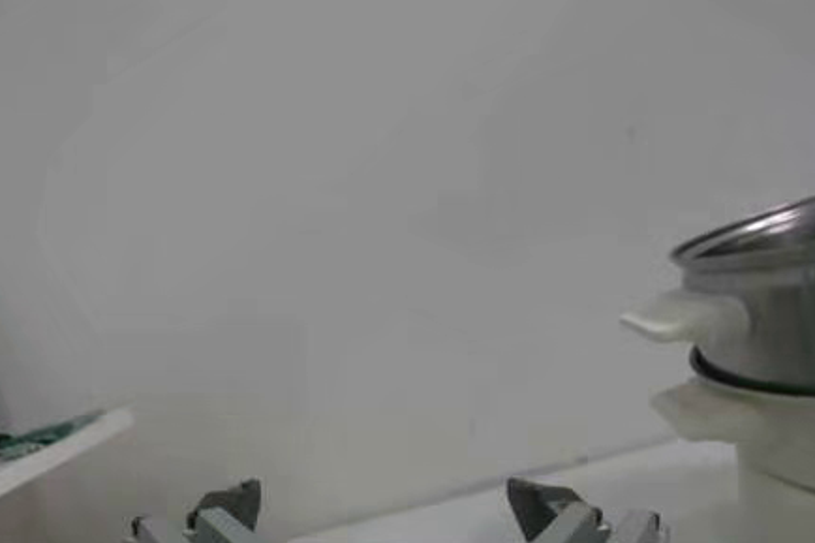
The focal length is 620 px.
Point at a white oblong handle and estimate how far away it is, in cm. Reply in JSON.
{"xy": [695, 316], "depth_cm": 32.8}
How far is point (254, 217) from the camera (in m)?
0.696
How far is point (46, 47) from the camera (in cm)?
70.5
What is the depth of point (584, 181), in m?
0.638
